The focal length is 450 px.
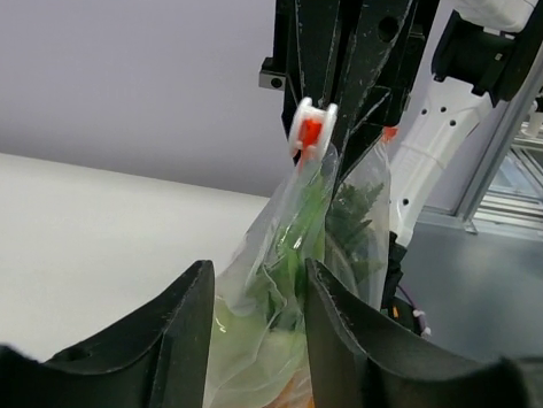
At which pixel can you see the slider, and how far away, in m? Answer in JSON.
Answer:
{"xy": [309, 126], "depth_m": 0.149}

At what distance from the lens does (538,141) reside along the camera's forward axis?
1.26 metres

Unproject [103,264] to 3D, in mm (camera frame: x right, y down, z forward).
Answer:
(-237, 86, 621)

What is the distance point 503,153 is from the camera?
0.81 meters

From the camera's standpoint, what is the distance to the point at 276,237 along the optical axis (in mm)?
150

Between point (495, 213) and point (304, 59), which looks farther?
point (495, 213)

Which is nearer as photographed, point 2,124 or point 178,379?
point 178,379

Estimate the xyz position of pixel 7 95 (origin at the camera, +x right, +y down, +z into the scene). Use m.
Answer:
(-0.481, -0.197, 0.796)

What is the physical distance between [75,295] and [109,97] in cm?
38.3

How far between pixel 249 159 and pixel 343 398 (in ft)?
2.55

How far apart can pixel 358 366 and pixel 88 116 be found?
2.763ft

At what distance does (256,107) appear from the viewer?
2.594 ft

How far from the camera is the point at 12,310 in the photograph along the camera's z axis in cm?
53.0

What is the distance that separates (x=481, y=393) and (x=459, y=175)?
0.89 metres

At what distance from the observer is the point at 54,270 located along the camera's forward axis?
59.6 cm

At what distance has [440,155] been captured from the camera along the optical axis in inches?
20.27

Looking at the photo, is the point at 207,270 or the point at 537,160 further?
the point at 537,160

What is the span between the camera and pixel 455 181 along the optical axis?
0.86 m
